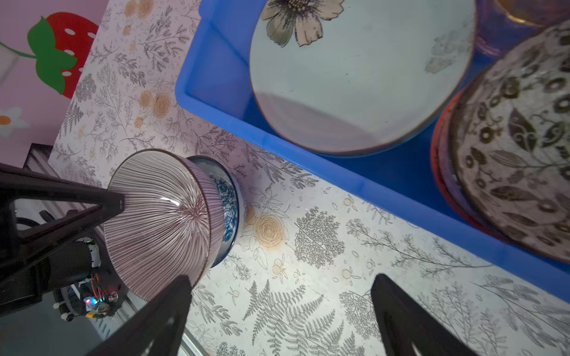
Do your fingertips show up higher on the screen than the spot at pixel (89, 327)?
Yes.
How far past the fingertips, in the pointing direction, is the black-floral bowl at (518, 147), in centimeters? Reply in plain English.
Along the gripper's pointing direction, the black-floral bowl at (518, 147) lies ahead of the fingertips by 7.2 cm.
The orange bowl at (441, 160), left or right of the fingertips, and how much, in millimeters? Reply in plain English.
The lateral move that lines the hand up with the orange bowl at (441, 160) is 109 mm to the right.
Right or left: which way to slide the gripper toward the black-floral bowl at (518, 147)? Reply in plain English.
From the hand's current position, the black-floral bowl at (518, 147) is to the right.
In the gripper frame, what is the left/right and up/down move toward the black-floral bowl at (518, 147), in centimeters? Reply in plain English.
To center the black-floral bowl at (518, 147) on the tool axis, the gripper moves 17.1 cm to the right and 3.8 cm up.
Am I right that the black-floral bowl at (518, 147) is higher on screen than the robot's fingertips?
Yes.
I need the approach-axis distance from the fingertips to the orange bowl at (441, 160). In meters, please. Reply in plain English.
Projected onto the approach axis, the distance from the fingertips to the orange bowl at (441, 160) comes to 0.060 m.
